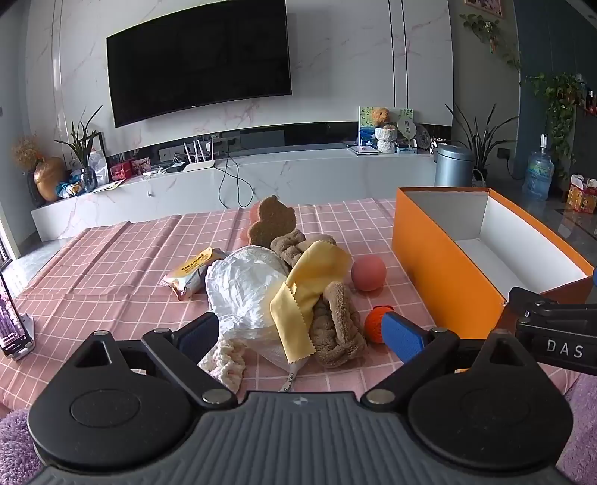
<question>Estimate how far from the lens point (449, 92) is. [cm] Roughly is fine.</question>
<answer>156 centimetres</answer>
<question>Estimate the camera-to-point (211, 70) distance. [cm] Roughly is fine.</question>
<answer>136 centimetres</answer>
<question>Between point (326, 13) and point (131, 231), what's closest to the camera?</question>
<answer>point (131, 231)</answer>
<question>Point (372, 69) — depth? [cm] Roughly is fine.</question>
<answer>150 centimetres</answer>
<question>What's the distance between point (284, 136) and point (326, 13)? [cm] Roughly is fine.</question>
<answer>91 centimetres</answer>
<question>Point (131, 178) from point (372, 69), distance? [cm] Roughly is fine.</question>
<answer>179 centimetres</answer>
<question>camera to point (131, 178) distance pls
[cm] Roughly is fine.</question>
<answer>164 centimetres</answer>
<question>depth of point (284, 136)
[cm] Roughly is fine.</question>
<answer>173 centimetres</answer>
